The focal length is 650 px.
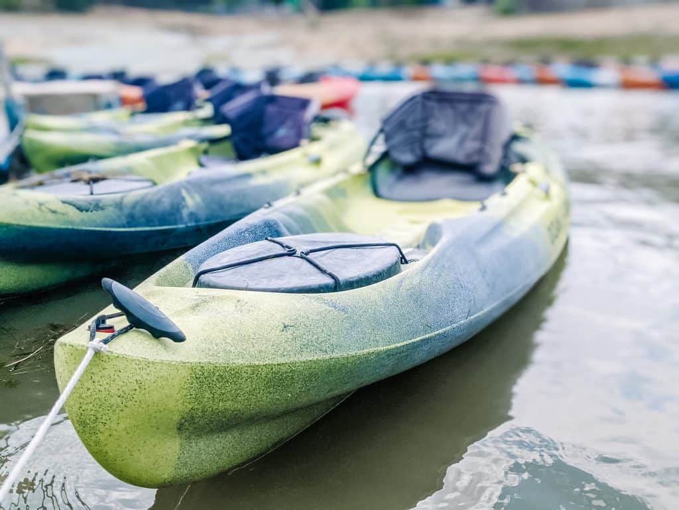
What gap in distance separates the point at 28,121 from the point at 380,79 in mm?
11454

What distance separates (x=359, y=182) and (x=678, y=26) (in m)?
19.9

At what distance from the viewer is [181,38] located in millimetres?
28125

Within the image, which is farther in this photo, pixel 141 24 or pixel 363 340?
pixel 141 24

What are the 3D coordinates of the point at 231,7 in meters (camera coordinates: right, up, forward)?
(-6.01, 13.70, 36.28)

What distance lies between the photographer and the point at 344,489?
8.66 feet

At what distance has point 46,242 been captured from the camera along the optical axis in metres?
4.04

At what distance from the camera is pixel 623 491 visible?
268 cm

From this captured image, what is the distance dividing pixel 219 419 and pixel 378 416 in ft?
3.44

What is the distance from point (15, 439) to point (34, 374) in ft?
1.79

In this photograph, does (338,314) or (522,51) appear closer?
(338,314)

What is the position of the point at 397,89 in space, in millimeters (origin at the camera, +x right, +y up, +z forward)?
(1451, 4138, 16359)

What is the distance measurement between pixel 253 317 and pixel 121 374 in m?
0.52

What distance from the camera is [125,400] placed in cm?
210

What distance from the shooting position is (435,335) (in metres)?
2.99

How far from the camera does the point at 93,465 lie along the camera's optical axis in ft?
8.76

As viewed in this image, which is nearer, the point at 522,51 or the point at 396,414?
the point at 396,414

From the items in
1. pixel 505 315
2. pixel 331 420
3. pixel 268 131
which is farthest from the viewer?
pixel 268 131

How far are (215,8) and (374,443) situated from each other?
36.1 metres

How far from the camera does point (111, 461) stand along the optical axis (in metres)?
2.19

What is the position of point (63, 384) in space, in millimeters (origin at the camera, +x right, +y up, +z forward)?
(-896, -418, 2121)

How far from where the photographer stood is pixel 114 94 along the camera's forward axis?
9.78m

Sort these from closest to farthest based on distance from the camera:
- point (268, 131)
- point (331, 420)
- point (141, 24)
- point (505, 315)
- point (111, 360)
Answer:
point (111, 360) → point (331, 420) → point (505, 315) → point (268, 131) → point (141, 24)
